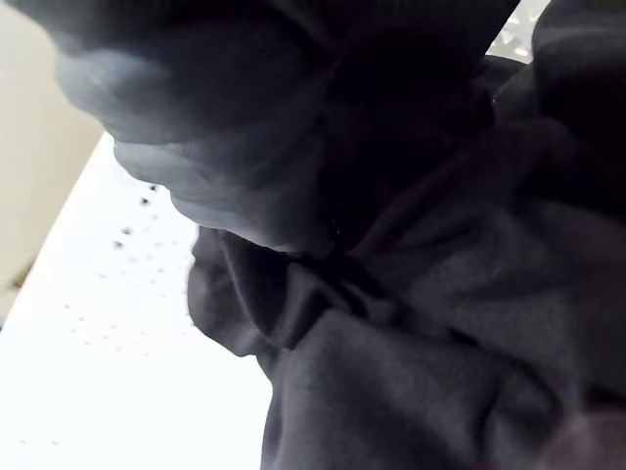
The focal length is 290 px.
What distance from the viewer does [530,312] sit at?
6.4cm

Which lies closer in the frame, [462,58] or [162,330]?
[462,58]

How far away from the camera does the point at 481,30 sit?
81mm

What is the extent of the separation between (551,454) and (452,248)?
0.05 meters

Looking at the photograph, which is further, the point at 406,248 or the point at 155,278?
the point at 155,278

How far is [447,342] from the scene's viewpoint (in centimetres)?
7.1

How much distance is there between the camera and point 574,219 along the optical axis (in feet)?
0.23

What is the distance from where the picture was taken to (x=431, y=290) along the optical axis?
0.260 ft

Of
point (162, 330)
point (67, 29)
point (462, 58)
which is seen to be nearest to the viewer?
point (67, 29)

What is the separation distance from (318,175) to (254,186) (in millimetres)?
19

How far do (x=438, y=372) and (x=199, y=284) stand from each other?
0.09 metres

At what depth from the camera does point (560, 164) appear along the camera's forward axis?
7.9 cm

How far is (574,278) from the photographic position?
0.06m

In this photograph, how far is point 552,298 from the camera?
63mm

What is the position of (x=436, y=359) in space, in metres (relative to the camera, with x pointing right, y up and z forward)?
(0.031, -0.026, 0.068)

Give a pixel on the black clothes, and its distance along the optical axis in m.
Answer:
(429, 324), 0.076 m

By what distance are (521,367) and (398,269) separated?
36 millimetres

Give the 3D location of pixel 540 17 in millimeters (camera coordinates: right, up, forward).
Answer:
(81, 78, 99)
